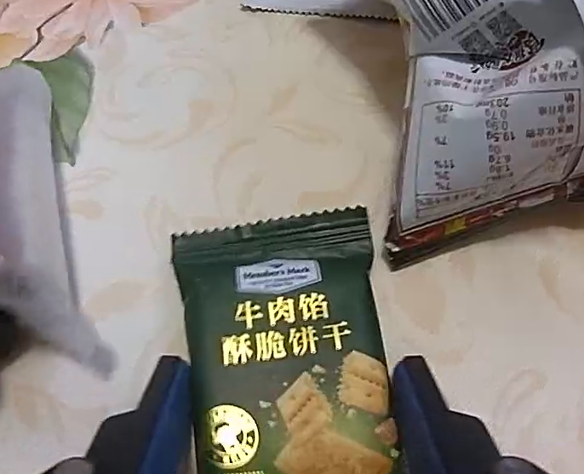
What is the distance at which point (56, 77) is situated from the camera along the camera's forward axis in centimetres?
16.9

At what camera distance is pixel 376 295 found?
0.422 ft

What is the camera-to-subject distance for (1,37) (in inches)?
7.30

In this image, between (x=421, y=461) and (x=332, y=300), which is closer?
(x=421, y=461)

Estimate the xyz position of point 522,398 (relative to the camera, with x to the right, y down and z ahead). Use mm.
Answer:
(55, 38, 112)

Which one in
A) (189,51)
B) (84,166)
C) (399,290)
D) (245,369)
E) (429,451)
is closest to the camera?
(429,451)

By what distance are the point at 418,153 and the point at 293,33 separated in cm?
7.7

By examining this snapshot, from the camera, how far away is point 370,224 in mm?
135

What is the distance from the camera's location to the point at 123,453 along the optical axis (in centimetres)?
7.9

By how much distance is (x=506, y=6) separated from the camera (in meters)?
0.11

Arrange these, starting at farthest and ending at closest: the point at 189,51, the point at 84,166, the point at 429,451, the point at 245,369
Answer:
1. the point at 189,51
2. the point at 84,166
3. the point at 245,369
4. the point at 429,451

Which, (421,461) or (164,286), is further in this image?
(164,286)

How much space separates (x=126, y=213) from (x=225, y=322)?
1.93 inches

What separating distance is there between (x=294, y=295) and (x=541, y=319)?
2.45 inches

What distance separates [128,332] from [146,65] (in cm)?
9.5

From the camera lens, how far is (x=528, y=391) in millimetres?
112

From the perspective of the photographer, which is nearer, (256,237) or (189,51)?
(256,237)

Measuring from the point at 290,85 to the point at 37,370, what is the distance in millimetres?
111

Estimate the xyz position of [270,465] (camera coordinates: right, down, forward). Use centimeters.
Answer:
(-0.4, 4.6, 9.9)

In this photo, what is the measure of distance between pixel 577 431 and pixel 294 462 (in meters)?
0.07

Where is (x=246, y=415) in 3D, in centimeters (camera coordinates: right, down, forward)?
(-0.9, 3.7, 10.3)

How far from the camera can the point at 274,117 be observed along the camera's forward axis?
0.501ft

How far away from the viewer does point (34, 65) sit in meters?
0.17
